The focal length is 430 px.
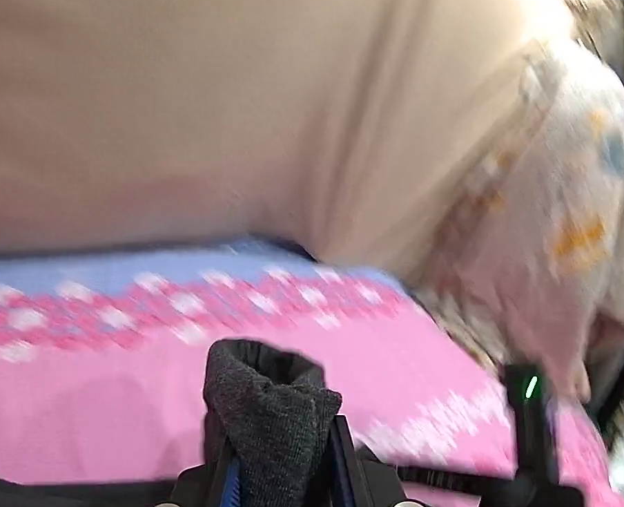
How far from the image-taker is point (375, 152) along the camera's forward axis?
618mm

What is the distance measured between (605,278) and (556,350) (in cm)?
14.7

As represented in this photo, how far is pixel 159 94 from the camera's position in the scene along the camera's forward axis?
41.5 cm

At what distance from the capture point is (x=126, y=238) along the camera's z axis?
20.90 inches

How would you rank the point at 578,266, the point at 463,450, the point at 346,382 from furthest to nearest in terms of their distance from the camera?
1. the point at 578,266
2. the point at 346,382
3. the point at 463,450

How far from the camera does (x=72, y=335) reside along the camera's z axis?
0.376 metres

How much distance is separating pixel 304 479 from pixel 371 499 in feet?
0.077

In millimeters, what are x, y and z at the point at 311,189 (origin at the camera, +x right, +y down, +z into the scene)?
(0, -94, 624)

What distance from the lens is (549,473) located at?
189mm

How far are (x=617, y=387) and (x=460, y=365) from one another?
438 mm

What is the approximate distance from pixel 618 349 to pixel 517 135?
429 mm

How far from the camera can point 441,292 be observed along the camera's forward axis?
76.7 centimetres

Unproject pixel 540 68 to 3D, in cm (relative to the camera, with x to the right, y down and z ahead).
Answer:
(41.4, -35.4, 65.0)

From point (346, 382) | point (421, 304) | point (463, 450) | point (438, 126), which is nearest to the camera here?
point (463, 450)

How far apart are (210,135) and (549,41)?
659mm

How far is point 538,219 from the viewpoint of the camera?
23.77 inches

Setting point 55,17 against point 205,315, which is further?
point 205,315

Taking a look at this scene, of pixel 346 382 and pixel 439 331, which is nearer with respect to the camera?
pixel 346 382

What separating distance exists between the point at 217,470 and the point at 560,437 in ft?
1.921

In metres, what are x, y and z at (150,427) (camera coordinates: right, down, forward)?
(-0.130, 0.136, 0.304)

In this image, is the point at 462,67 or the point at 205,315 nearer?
the point at 205,315

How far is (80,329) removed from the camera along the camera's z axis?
15.31 inches

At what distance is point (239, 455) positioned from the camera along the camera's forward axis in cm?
9.5
